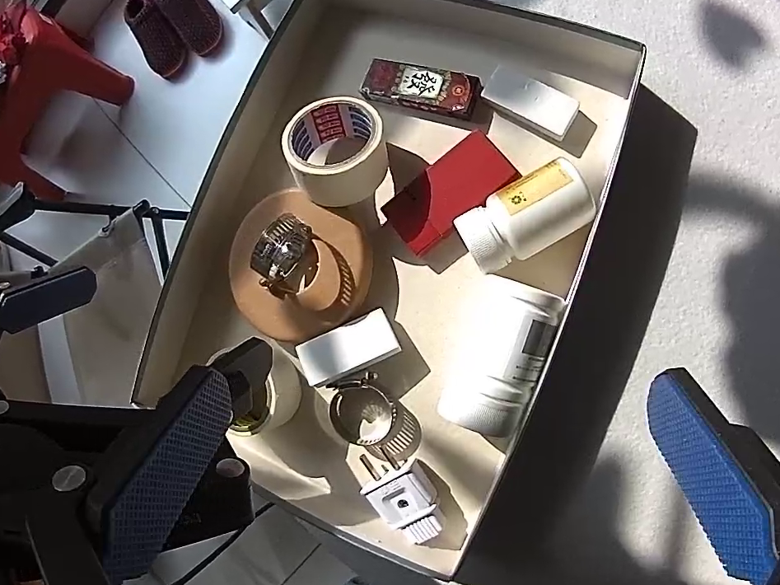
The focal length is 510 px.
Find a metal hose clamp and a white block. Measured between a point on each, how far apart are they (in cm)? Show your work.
Metal hose clamp: at (281, 251), depth ~ 25.6 cm
White block: at (351, 346), depth ~ 24.1 cm
Gap across the image ~ 6.0 cm
Depth gap = 25.6 - 24.1 = 1.5 cm
Total distance = sqrt(gap across the image**2 + depth gap**2) = sqrt(6.0**2 + 1.5**2) = 6.2 cm
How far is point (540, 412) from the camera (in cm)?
24.0
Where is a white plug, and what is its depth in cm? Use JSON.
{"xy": [404, 498], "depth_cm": 22.4}
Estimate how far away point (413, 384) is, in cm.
25.0
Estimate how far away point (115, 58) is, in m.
1.07
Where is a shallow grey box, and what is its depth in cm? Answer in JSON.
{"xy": [589, 85], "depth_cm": 26.4}
